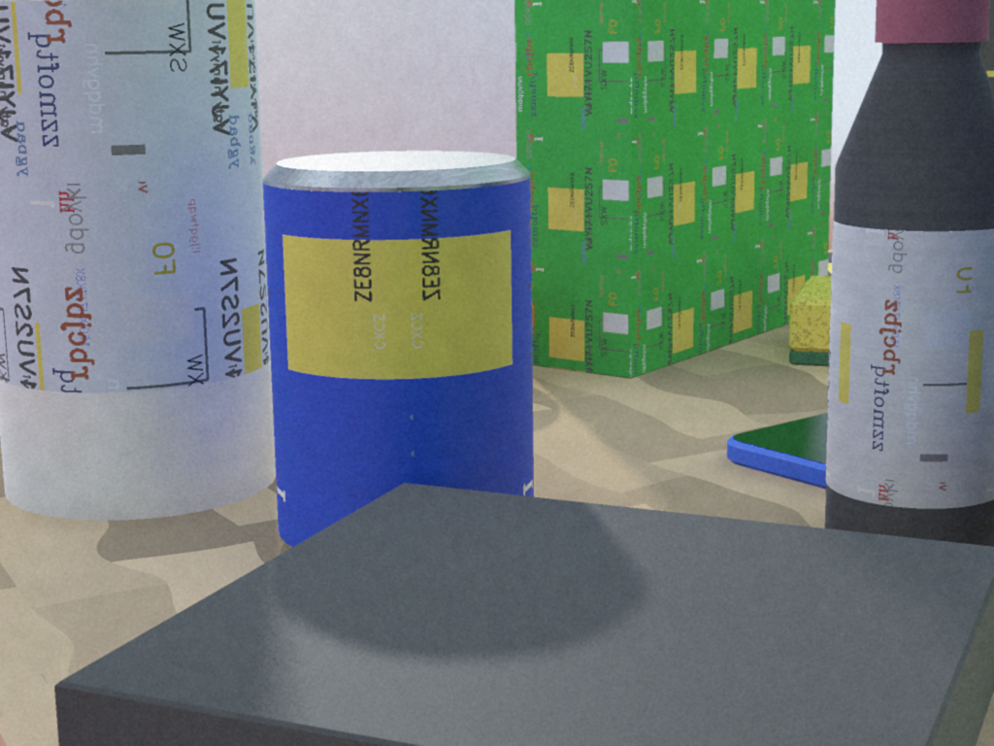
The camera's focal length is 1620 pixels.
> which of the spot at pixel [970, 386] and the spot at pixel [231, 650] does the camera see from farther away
the spot at pixel [970, 386]
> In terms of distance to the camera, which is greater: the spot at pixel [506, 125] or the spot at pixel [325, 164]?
the spot at pixel [506, 125]
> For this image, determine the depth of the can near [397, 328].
about 422 millimeters
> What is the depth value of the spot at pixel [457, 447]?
about 432 millimeters
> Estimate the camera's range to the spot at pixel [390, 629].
about 321 millimeters
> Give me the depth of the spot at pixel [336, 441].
about 432 millimeters
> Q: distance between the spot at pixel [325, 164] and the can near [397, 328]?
about 52 millimeters
